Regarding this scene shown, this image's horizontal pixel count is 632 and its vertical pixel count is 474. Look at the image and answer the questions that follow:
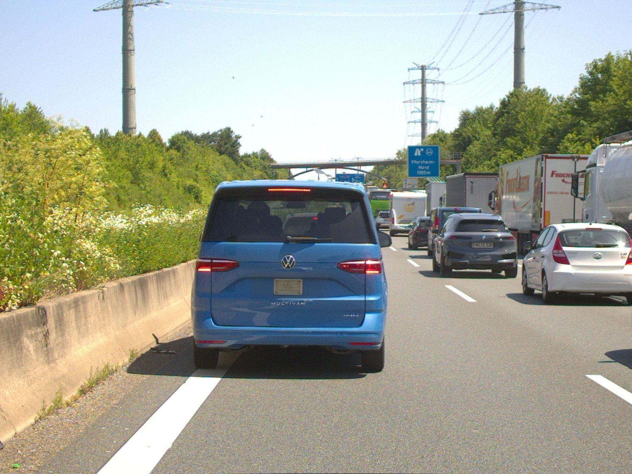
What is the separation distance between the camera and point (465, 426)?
390 inches

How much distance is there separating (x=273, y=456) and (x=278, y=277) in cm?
393

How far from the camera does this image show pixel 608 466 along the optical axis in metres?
8.40

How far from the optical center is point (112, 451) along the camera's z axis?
8829 mm

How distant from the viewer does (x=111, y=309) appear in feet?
43.8

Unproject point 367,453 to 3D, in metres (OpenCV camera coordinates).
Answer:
(0.33, 1.40, 8.78)

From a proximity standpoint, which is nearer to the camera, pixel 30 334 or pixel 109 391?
pixel 30 334

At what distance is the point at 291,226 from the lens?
512 inches

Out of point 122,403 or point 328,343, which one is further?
point 328,343

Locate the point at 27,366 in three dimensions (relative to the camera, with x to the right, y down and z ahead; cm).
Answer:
(-210, 94, 986)

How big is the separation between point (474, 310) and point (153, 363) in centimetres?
952

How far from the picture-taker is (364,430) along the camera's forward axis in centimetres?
966

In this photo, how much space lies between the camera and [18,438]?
29.2 ft

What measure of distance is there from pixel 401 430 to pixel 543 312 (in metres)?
13.2

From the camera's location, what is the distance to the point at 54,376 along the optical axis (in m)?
10.6

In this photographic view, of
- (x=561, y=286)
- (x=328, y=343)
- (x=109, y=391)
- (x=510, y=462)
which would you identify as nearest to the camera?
(x=510, y=462)

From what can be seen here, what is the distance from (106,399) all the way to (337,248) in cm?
270

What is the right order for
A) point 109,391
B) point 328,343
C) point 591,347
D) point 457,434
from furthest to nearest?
1. point 591,347
2. point 328,343
3. point 109,391
4. point 457,434

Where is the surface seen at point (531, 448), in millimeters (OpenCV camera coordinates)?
(1450, 1416, 9126)

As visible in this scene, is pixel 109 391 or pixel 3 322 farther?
pixel 109 391

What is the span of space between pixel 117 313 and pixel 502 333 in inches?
259

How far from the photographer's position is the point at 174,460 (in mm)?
8545

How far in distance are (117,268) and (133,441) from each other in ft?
15.2
